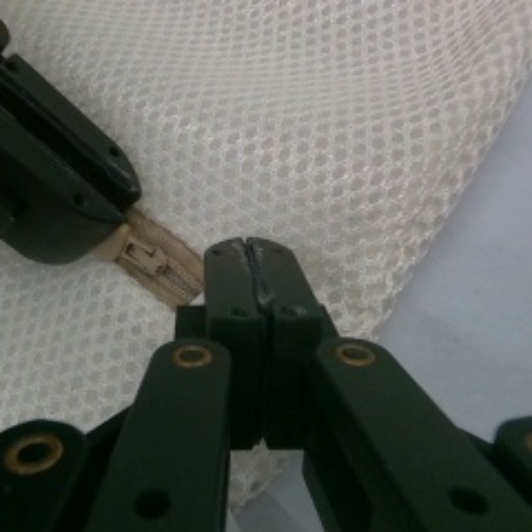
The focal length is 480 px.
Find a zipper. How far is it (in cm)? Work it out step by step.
Position in the image: (142, 249)
Opposite edges: (139, 282), (173, 235)
Size in the image = √((173 − 139)² + (282 − 235)²) = 58 px
Actual size ≈ 1.2 cm
Depth = focal length × actual size / size in the image = 480 × 1.2 / 58 = 9.9 cm
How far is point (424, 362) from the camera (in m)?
0.104
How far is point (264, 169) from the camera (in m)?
0.102
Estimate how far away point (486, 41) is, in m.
0.106
